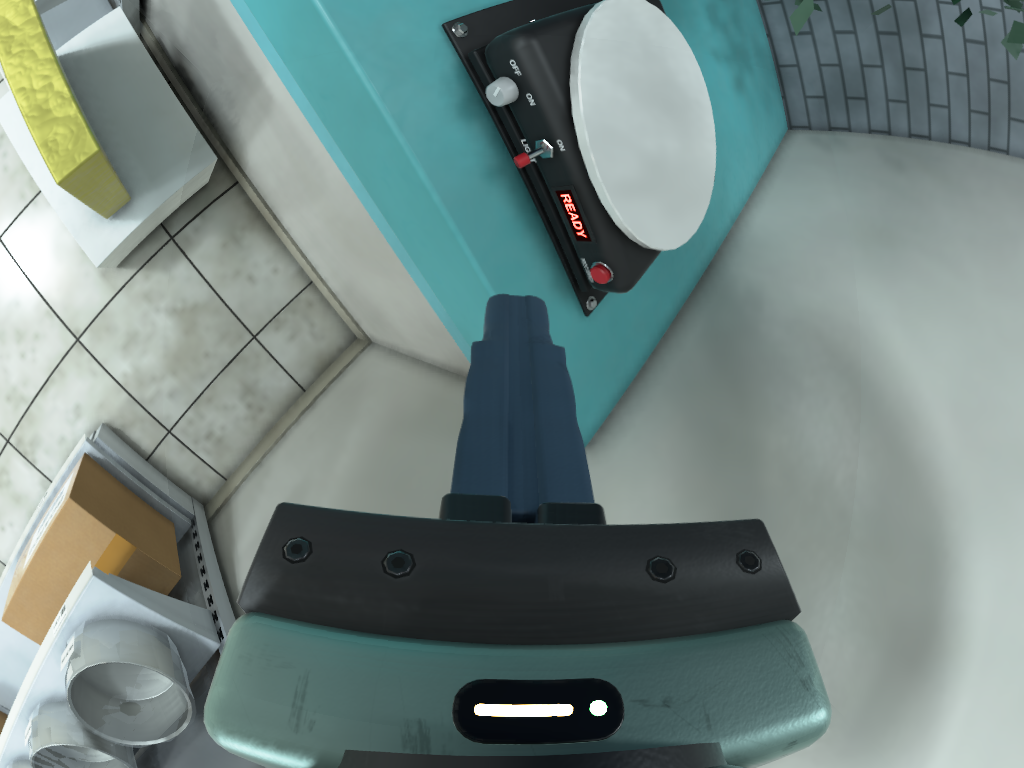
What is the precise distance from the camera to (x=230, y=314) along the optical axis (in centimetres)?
93.2

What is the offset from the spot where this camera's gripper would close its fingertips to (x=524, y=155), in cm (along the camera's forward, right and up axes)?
(19.5, 1.0, 17.8)

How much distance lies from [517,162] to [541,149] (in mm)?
26

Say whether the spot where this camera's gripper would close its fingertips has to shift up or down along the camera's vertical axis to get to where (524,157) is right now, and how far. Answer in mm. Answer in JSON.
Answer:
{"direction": "up", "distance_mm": 176}

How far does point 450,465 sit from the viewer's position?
0.705m

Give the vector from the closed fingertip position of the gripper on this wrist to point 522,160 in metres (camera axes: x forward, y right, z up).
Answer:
(0.196, 0.008, 0.173)

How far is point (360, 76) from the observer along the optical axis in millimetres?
285

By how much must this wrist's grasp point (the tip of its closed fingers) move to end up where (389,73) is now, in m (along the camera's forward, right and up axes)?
(0.131, -0.103, 0.232)

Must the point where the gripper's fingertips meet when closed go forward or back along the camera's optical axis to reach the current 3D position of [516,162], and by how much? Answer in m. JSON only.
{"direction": "forward", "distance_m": 0.199}

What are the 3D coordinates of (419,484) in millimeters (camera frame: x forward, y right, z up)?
(705, -151, -164)

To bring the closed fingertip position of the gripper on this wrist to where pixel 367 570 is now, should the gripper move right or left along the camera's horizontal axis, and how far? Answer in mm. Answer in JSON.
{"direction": "left", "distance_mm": 21}

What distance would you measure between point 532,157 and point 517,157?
1.5cm

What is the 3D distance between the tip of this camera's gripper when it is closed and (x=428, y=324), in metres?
0.623

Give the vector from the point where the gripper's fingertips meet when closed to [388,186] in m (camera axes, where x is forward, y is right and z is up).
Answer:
(0.228, -0.122, 0.167)

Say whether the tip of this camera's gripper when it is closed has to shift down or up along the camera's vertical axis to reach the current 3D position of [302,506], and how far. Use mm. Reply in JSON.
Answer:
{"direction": "down", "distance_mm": 45}

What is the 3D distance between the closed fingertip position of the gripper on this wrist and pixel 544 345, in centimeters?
4.1

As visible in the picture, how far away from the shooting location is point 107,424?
75.2 centimetres

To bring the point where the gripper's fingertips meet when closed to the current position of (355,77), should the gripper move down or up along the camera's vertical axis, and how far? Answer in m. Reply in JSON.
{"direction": "up", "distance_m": 0.225}

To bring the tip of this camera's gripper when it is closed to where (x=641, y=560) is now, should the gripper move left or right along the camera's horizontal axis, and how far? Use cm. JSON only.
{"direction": "right", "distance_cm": 1.7}
